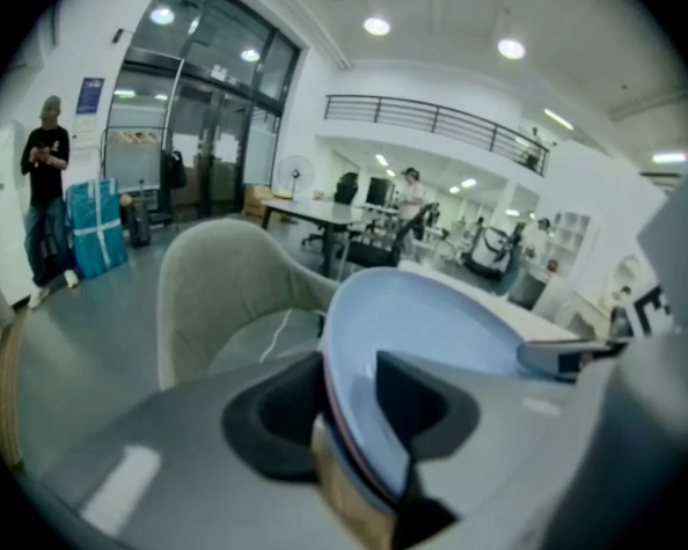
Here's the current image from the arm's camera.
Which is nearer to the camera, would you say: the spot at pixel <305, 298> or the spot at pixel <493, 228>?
spot at pixel <305, 298>
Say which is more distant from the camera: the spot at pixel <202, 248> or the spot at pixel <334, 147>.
spot at pixel <334, 147>
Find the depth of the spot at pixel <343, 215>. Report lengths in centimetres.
116.5
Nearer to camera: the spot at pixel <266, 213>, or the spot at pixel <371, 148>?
spot at pixel <266, 213>
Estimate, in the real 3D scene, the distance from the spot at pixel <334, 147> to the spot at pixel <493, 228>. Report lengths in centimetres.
515.7
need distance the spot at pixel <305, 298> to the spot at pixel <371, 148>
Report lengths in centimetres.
541.7
